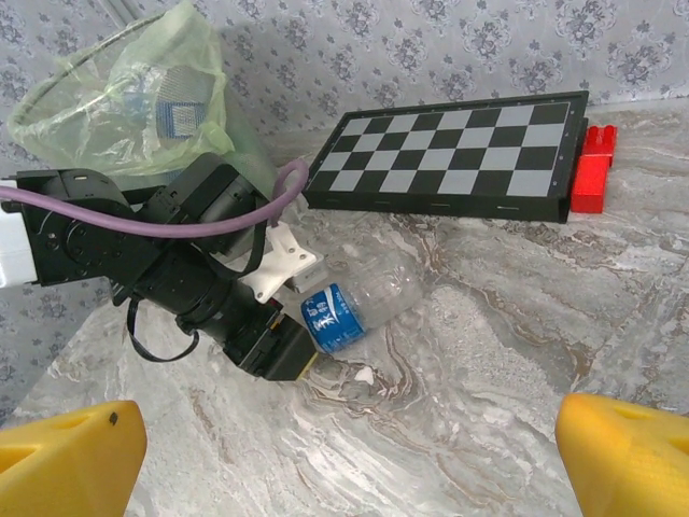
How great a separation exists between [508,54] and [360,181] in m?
0.264

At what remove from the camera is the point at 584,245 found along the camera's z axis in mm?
428

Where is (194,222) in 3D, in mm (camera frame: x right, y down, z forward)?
(-115, -28, 319)

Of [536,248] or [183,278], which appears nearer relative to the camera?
[183,278]

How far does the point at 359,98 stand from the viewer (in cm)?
72.2

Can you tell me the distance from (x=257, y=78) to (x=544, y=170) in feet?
1.803

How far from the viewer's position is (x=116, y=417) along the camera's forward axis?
8.5 centimetres

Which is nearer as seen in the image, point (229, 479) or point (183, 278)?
point (183, 278)

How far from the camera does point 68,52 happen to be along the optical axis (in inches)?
27.19

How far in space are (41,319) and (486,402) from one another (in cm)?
70.9

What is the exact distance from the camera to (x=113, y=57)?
0.612 meters

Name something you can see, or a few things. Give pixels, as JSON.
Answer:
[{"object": "single bottle", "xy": [361, 302]}]

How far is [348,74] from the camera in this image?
691mm

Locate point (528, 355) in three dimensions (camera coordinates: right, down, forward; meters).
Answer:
(0.166, 0.088, 0.381)

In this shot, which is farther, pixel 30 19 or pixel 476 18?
pixel 30 19

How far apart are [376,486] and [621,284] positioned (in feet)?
0.949

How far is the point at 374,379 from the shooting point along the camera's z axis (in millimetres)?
427

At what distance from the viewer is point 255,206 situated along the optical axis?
338 millimetres
